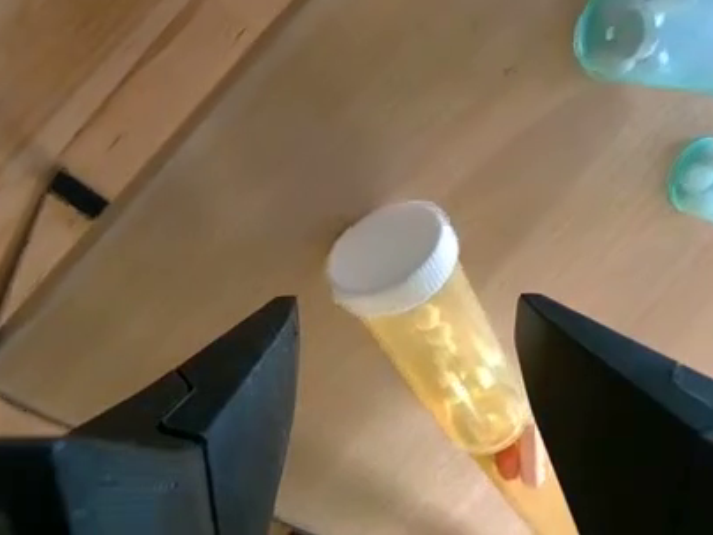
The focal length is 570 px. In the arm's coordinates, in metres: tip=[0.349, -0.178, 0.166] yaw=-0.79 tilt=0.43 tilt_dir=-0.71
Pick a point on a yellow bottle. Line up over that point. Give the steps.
Yellow bottle: at (438, 331)
Going straight down, the gripper lands at: (417, 317)
Gap right in the image ≈ 0.004 m
Gap up in the image ≈ -0.004 m
Image right, in the arm's axes = (cos(yaw), sin(yaw)) = (cos(-0.79), sin(-0.79)) = (0.704, -0.710)
Image up, in the arm's axes = (-sin(yaw), cos(yaw)) = (0.710, 0.704)
Move = gap right × image right + gap up × image up = 0.004 × (0.704, -0.710) + (-0.004) × (0.710, 0.704) = (0.000, -0.006) m
Target = tip + move = (0.349, -0.178) + (0.000, -0.006) = (0.349, -0.184) m
Length of the move = √(0.000² + (-0.006)²) = 0.006 m
Lined up to begin with (within 0.02 m)? 0.006 < 0.02, so yes
